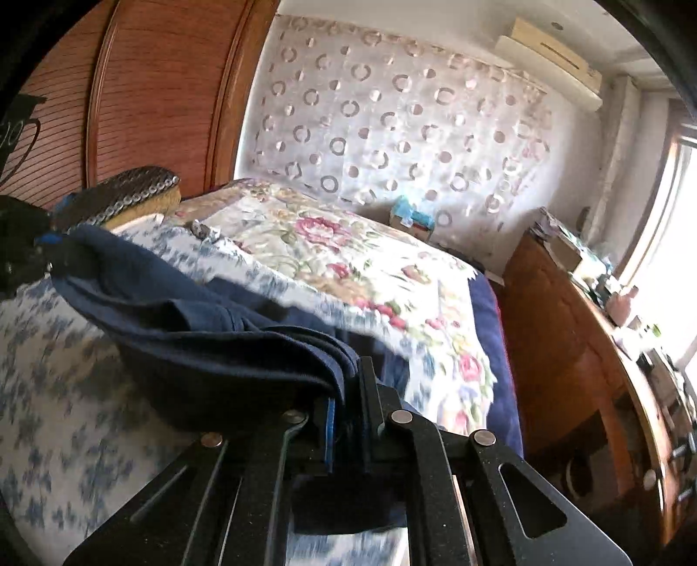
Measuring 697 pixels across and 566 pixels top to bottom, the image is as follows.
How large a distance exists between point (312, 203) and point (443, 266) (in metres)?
0.734

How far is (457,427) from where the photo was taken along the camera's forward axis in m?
0.578

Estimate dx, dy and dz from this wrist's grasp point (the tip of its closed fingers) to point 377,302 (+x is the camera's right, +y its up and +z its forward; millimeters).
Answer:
(105, 34, 764)

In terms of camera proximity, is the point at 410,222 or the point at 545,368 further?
the point at 410,222

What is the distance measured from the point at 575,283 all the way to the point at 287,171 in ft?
7.092

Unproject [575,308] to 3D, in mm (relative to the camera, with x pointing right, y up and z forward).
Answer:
(1142, -33, 1028)

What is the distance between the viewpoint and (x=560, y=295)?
1.169m

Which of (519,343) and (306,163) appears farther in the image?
(306,163)

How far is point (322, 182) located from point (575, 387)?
2.104 metres

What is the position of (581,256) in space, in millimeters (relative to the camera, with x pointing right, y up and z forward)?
(1287, 248, 1093)

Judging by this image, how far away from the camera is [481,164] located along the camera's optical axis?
5.265 feet

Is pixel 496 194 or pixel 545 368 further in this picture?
pixel 496 194

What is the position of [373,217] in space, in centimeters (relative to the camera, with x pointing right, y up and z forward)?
(21.6, 64.1, 206.2)

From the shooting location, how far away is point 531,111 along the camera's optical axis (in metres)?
1.264

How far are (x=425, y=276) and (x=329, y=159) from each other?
1325 millimetres

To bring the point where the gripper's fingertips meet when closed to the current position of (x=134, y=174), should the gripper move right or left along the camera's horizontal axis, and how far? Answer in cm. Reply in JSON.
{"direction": "left", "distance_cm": 40.8}

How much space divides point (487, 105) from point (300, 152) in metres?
1.451

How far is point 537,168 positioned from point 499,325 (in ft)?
4.469

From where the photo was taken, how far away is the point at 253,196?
124.9 centimetres

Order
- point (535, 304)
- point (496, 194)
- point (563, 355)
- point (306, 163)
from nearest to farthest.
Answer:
point (563, 355), point (535, 304), point (496, 194), point (306, 163)

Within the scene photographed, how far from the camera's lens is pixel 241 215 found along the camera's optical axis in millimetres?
1064

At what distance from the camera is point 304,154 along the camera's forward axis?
6.366 feet

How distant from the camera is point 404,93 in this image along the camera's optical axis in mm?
1506

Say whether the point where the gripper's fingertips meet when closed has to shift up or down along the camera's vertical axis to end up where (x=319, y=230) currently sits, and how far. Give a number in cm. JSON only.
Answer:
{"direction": "up", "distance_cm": 35.2}

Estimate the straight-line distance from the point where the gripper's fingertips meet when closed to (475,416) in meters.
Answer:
0.645

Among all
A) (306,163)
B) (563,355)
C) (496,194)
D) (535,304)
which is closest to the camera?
(563,355)

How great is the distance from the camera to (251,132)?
6.356 feet
